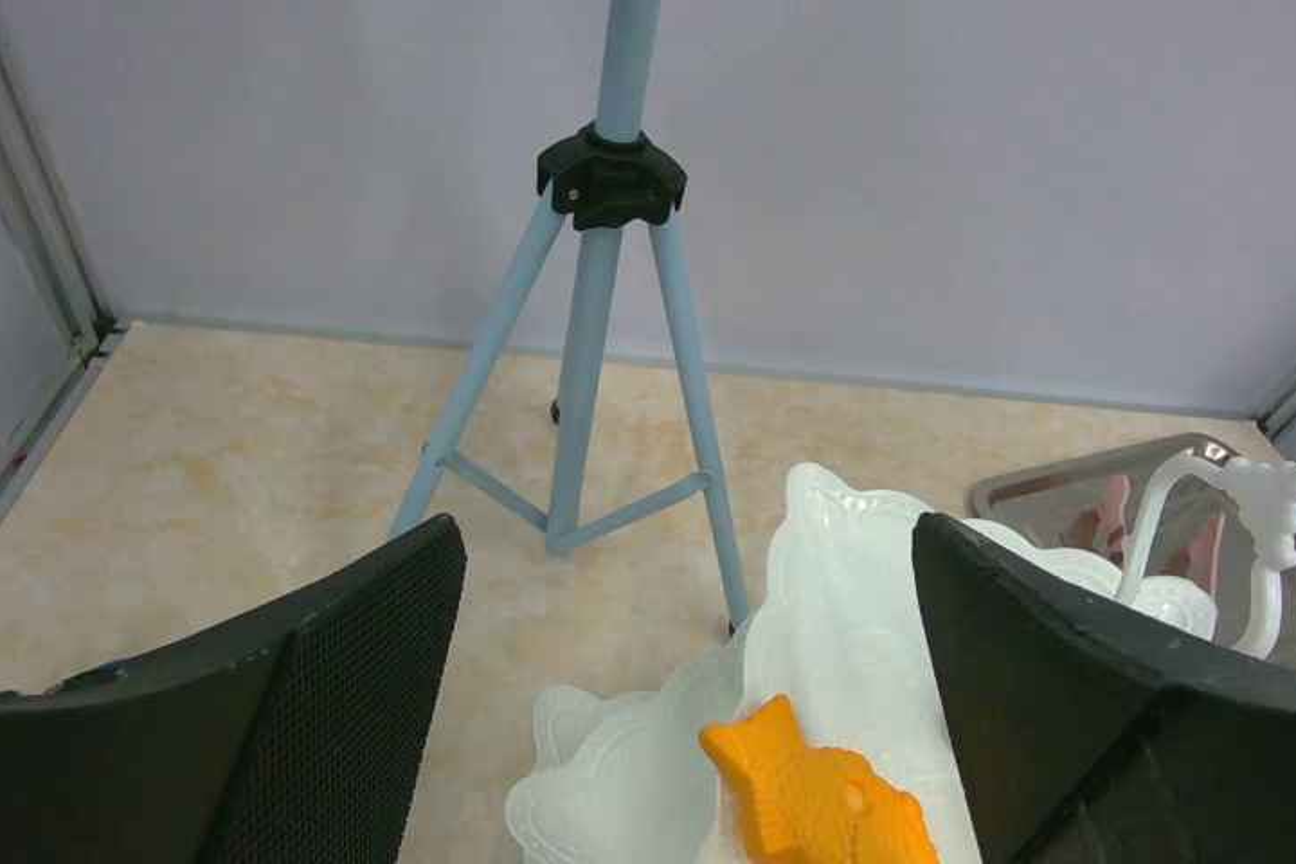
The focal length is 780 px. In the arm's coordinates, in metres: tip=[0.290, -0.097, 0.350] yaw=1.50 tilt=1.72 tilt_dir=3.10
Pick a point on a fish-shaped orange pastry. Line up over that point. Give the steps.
Fish-shaped orange pastry: pixel (825, 814)
Spot straight below the gripper: below the image
Offset right in the image ≈ 0.047 m
Offset up in the image ≈ -0.022 m (measured parallel to the ground, though from here the point appears above the landing spot)
Image right, in the arm's axes = (cos(yaw), sin(yaw)) = (cos(1.50), sin(1.50)) = (0.071, 0.997)
Image up, in the arm's axes = (-sin(yaw), cos(yaw)) = (-0.997, 0.071)
Move = offset right × image right + offset up × image up = 0.047 × (0.071, 0.997) + (-0.022) × (-0.997, 0.071) = (0.025, 0.045) m
Target = tip + move = (0.290, -0.097) + (0.025, 0.045) = (0.315, -0.052) m
Distance to move = √(0.025² + 0.045²) = 0.051 m
Lined up already (within 0.02 m)? 0.051 ≥ 0.02, so no
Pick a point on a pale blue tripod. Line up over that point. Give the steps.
Pale blue tripod: pixel (614, 135)
Spot straight below the gripper: below the image
Offset right in the image ≈ -0.029 m
Offset up in the image ≈ 0.227 m
Image right, in the arm's axes = (cos(yaw), sin(yaw)) = (cos(1.50), sin(1.50)) = (0.071, 0.997)
Image up, in the arm's axes = (-sin(yaw), cos(yaw)) = (-0.997, 0.071)
Move = offset right × image right + offset up × image up = -0.029 × (0.071, 0.997) + 0.227 × (-0.997, 0.071) = (-0.228, -0.013) m
Target = tip + move = (0.290, -0.097) + (-0.228, -0.013) = (0.062, -0.110) m
Distance to move = √((-0.228)² + (-0.013)²) = 0.228 m
Lined up already (within 0.02 m)? 0.228 ≥ 0.02, so no
